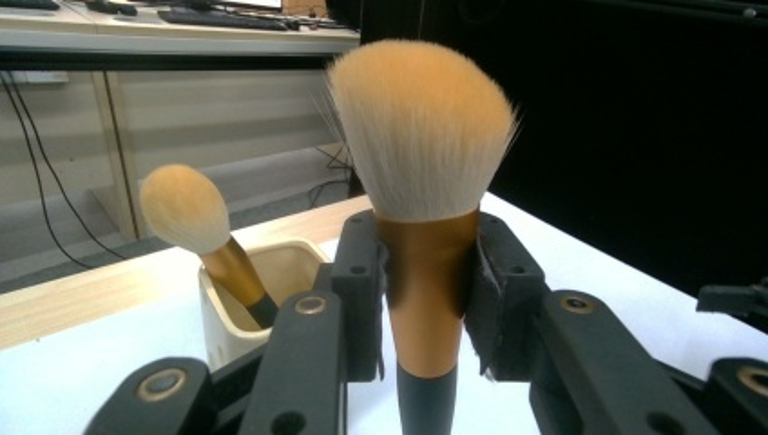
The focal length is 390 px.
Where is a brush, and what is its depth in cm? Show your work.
Position in the image: (182, 202)
Endpoints: (149, 174), (263, 288)
Span in the image = √((263 − 149)² + (288 − 174)²) = 161 px
Actual span ≈ 9.4 cm
Distance = focal length × actual span ÷ span in the image = 390 × 9.4 ÷ 161 = 22.8 cm
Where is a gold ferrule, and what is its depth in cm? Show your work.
Position in the image: (227, 265)
Endpoints: (219, 284), (252, 265)
Span in the image = √((252 − 219)² + (284 − 265)²) = 38 px
Actual span ≈ 2.2 cm
Distance = focal length × actual span ÷ span in the image = 390 × 2.2 ÷ 38 = 22.6 cm
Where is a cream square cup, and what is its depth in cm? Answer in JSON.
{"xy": [287, 260], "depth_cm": 29.2}
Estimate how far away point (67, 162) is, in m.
1.16
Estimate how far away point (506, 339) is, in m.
0.07
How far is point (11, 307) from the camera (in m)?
0.35
